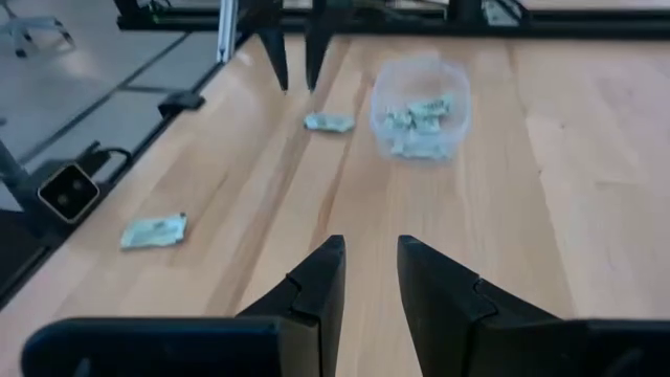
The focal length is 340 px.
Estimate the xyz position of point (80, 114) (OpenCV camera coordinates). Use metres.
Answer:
(-1.641, -0.486, 2.142)

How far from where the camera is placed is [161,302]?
0.846 ft

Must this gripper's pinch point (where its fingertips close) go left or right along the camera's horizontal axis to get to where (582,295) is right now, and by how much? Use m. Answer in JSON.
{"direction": "right", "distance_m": 0.164}

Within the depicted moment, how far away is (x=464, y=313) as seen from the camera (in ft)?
0.200

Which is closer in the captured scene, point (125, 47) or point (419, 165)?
point (419, 165)

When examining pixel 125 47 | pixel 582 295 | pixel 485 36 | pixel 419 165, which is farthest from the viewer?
pixel 125 47

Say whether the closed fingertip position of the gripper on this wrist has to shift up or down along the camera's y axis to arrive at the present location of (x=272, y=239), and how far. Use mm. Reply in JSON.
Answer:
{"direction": "down", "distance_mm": 23}

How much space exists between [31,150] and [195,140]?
2219mm

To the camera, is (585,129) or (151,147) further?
(151,147)

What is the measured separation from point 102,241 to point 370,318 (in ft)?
0.814

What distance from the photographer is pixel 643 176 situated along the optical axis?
310mm

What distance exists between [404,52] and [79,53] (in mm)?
3437

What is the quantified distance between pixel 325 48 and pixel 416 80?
0.189 m

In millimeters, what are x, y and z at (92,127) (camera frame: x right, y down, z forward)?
(-1498, -390, 2056)

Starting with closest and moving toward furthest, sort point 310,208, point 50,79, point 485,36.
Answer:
point 310,208, point 485,36, point 50,79

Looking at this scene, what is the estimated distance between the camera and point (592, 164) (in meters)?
0.324

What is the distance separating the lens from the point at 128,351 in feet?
0.117

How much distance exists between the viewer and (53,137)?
2000 mm

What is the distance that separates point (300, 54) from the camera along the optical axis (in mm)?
533

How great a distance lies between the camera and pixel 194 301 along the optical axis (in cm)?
25.7

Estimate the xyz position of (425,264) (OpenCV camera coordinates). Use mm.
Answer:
(21, 18, 82)

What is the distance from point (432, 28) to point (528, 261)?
1.369 feet

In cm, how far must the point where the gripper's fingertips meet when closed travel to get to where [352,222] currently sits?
18.8

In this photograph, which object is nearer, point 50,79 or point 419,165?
point 419,165

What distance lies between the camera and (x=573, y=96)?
0.401m

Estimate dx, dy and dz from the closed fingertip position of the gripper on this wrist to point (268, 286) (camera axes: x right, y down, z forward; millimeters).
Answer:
(-63, 55, 152)

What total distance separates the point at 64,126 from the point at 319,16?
247.6cm
